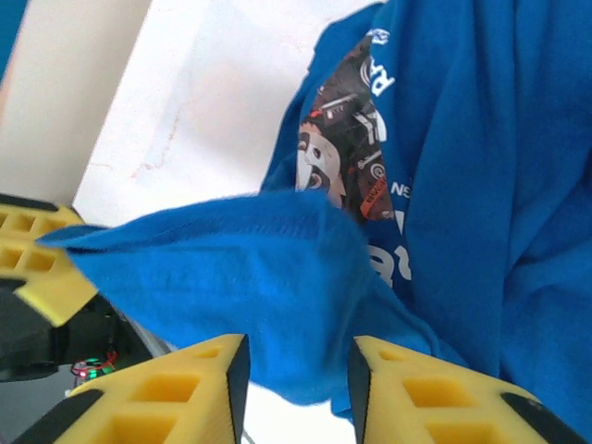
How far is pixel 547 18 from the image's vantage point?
0.198m

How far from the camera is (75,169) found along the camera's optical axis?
647 millimetres

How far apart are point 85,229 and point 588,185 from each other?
0.869 ft

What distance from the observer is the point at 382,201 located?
24.8 cm

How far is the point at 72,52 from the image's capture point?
1.862 feet

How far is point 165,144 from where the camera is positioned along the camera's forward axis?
0.476 m

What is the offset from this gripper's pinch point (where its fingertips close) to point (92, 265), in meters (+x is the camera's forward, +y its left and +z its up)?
(0.064, 0.089, 0.014)

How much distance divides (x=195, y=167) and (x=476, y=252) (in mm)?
328

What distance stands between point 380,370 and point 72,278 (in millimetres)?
152

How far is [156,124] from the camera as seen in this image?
0.496 metres

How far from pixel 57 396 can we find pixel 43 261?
516 millimetres

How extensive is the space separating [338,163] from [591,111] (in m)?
0.146

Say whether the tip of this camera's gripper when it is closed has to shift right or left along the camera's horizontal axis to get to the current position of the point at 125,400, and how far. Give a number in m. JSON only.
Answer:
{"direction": "left", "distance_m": 0.030}

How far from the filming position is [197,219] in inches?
5.45

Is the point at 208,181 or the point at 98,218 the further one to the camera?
the point at 98,218

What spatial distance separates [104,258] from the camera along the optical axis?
156 mm

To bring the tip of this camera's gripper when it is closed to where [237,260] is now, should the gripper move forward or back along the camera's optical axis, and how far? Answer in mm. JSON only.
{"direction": "forward", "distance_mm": 41}

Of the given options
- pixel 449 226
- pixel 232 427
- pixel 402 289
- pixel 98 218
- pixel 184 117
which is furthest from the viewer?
pixel 98 218

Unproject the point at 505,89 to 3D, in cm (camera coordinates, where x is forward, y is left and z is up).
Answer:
(19.8, -11.6, 7.3)

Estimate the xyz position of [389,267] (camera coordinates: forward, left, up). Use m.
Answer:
(0.249, -0.065, -0.031)

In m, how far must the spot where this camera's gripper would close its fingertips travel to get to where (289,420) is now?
0.250

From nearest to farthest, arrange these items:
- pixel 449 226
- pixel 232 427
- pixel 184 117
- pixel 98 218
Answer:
pixel 232 427, pixel 449 226, pixel 184 117, pixel 98 218

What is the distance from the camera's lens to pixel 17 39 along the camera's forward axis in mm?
516

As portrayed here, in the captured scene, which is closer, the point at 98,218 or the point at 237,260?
the point at 237,260

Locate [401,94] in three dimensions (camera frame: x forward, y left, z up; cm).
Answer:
(21.9, -6.5, 7.7)

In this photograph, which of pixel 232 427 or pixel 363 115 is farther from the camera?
pixel 363 115

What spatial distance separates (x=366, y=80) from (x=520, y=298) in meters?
0.171
